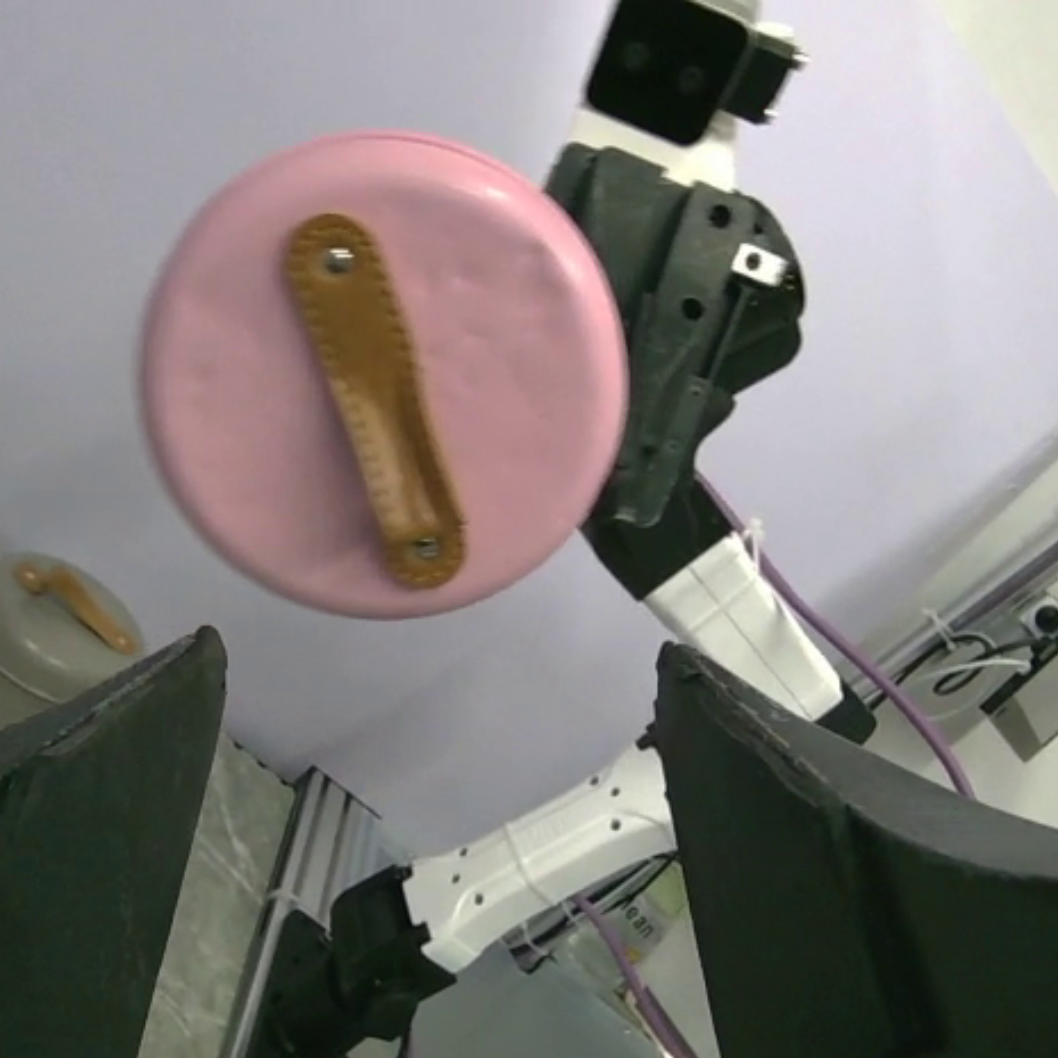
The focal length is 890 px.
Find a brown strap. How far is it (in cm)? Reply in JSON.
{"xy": [335, 271], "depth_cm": 17.5}
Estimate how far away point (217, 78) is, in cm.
69.3
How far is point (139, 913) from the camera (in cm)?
11.4
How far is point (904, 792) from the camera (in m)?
0.086
